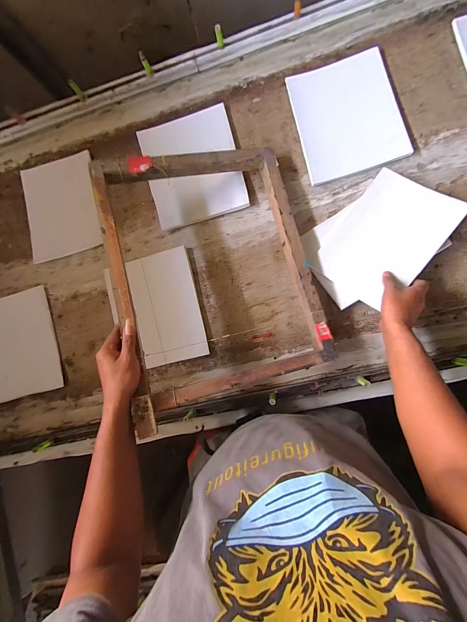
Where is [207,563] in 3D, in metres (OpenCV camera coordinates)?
(-0.024, 0.233, 0.257)

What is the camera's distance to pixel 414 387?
44.3cm

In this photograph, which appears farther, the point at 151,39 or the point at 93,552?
the point at 151,39

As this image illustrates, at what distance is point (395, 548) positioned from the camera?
0.23m

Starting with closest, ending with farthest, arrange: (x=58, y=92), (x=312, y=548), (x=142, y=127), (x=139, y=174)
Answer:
(x=312, y=548), (x=139, y=174), (x=142, y=127), (x=58, y=92)

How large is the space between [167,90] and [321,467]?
0.88 metres

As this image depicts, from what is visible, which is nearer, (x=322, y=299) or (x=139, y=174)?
(x=139, y=174)

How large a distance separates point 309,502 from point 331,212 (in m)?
0.57

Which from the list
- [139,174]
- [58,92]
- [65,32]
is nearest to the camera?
[139,174]

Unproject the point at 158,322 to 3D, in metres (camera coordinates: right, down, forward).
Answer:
(-0.148, 0.022, 0.550)

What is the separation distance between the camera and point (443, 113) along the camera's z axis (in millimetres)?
603

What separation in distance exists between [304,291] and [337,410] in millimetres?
282

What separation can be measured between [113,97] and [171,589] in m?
0.95

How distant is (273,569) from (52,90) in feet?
4.73

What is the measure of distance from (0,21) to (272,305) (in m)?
1.12

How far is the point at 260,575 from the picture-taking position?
23.9 cm

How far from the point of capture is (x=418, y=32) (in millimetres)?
625

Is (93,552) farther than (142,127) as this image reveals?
No

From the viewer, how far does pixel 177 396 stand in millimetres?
493

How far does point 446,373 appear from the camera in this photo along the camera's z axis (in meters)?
0.57

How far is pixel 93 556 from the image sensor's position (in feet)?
1.23

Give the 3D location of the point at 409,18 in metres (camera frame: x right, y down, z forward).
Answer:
(0.395, -0.657, 0.622)

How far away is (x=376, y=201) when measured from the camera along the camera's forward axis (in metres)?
0.60
